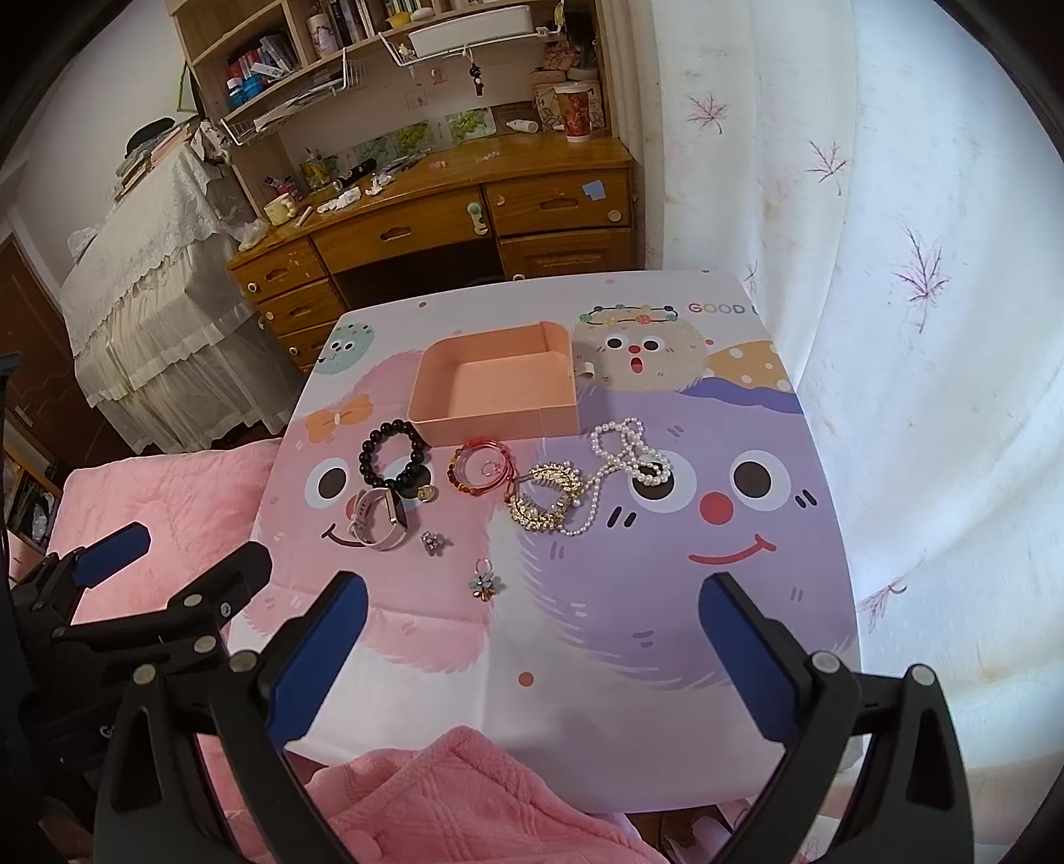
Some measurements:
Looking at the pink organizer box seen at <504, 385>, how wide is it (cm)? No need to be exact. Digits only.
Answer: 19
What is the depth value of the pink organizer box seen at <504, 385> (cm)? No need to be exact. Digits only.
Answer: 47
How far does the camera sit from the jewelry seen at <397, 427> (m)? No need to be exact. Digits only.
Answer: 0.46
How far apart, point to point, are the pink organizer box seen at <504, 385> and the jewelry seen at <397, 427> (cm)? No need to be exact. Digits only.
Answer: 14
